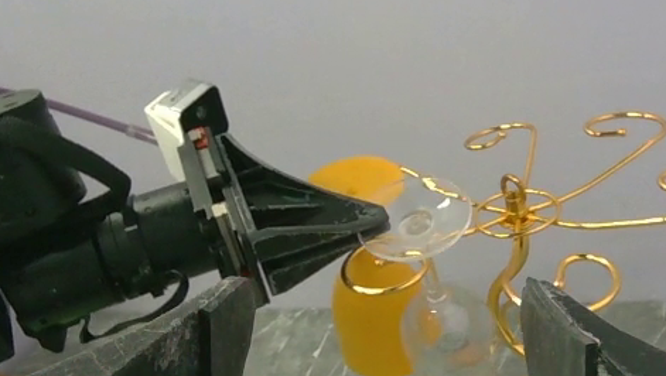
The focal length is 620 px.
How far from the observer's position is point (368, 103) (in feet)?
2.321

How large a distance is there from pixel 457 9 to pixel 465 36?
0.093ft

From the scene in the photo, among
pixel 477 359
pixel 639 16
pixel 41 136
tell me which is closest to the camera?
pixel 41 136

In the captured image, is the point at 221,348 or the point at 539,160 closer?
the point at 221,348

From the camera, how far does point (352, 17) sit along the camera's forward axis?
0.663 metres

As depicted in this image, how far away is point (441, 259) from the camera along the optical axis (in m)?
0.790

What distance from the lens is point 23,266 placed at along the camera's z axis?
339mm

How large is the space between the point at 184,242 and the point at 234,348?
8.87 inches

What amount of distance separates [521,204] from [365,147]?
0.375 meters

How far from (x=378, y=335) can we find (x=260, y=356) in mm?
412

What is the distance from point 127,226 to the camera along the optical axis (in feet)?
1.156

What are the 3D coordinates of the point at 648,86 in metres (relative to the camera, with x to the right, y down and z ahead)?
(0.318, -0.103, 0.588)

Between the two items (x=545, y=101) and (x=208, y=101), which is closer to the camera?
(x=208, y=101)

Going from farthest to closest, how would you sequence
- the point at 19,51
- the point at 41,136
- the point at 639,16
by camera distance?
the point at 19,51, the point at 639,16, the point at 41,136

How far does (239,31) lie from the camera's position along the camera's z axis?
2.356ft

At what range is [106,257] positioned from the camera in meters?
0.347

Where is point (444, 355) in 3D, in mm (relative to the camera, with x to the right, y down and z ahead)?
(81, 121, 430)

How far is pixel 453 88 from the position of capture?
0.663m

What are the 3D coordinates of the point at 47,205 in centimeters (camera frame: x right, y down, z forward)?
(-14.4, 1.0, 33.2)

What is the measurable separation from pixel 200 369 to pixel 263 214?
0.792 ft

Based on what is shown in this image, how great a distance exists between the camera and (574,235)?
0.702 m

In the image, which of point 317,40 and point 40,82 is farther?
point 40,82

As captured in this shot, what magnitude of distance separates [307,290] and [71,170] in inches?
22.81
